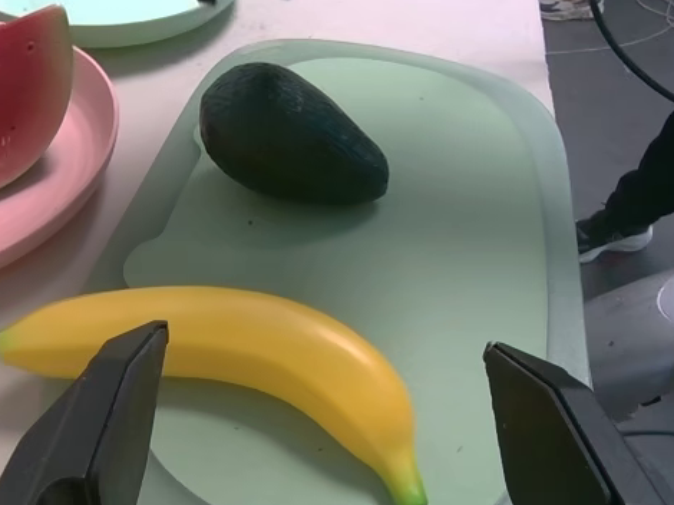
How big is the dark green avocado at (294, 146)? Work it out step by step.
True span ≈ 9.3 cm
Edges: (208, 89), (373, 199)
Apparent span = √((373 - 208)² + (199 - 89)²) = 198 px
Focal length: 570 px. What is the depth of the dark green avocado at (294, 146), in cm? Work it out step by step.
Distance from the camera = focal length × true span / apparent span = 570 × 9.3 / 198 = 26.8 cm
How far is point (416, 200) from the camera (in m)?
0.29
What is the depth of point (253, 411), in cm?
21.3
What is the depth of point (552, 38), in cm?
211.8
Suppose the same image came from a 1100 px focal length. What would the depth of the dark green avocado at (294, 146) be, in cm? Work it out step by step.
Distance from the camera = focal length × true span / apparent span = 1100 × 9.3 / 198 = 51.7 cm
